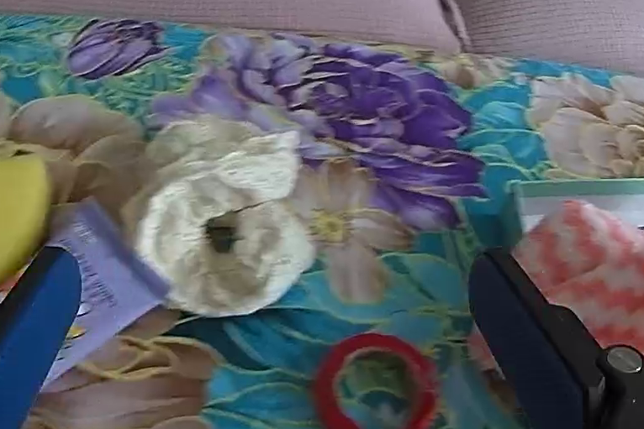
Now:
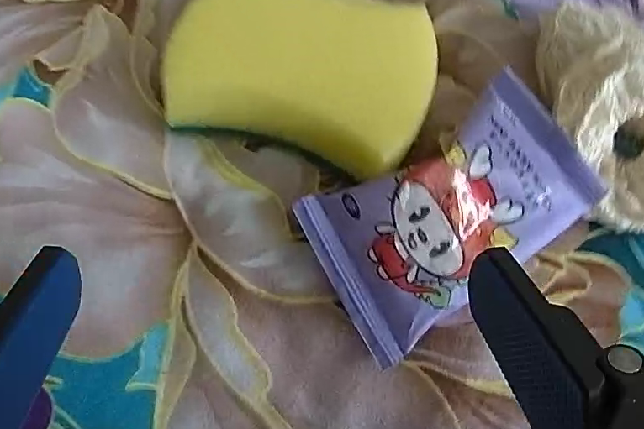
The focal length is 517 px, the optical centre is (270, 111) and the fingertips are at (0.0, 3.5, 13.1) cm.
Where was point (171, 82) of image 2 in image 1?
out of view
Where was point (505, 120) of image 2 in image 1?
[75, 239]
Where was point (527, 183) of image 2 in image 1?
[91, 285]
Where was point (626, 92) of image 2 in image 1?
[198, 199]
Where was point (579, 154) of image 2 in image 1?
[143, 258]
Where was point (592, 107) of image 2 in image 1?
[149, 219]
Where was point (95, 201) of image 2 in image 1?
out of view
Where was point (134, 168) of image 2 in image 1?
out of view
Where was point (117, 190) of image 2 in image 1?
out of view
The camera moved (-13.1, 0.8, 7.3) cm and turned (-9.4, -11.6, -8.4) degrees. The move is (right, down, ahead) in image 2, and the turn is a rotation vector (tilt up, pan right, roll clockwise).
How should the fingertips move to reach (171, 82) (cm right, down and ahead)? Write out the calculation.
Same point in image 1: out of view, so can't triangulate
Estimated depth: about 17.9 cm
Right of the camera = (x - centre x) * depth / focal length = (171 - 270) * 17.9 / 517 = -3.4 cm
Down from the camera = (y - centre y) * depth / focal length = (82 - 111) * 17.9 / 517 = -1.0 cm
Offset = (right, down, depth) - fingertips = (-3.4, -1.0, 17.9) - (0.0, 3.5, 13.1) = (-3.4, -4.5, 4.8) cm
Between the fingers? no
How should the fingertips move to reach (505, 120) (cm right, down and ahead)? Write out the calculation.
Same point in image 1: (75, 239)
Lens distortion: too large to triangulate
Estimated depth: about 17.0 cm
Right of the camera: about 8.3 cm
Down from the camera: about 0.3 cm
Offset = (right, down, depth) - fingertips = (8.3, 0.3, 17.0) - (0.0, 3.5, 13.1) = (8.3, -3.2, 3.9) cm
Between the fingers? no
